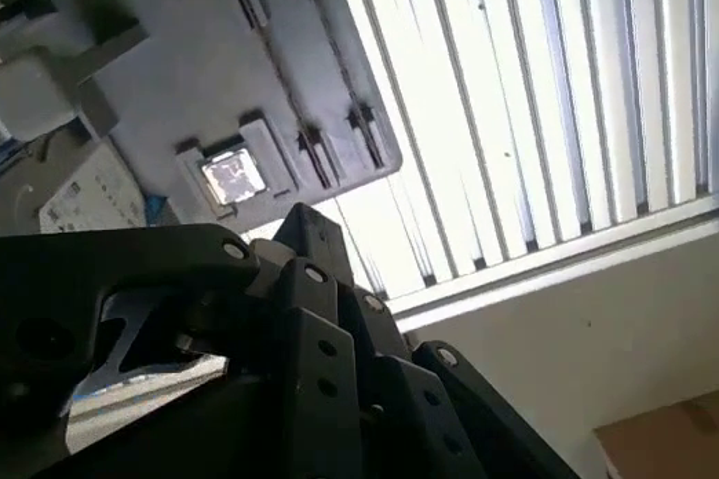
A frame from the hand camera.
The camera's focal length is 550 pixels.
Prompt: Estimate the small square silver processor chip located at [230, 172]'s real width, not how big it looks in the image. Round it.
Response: 3 cm

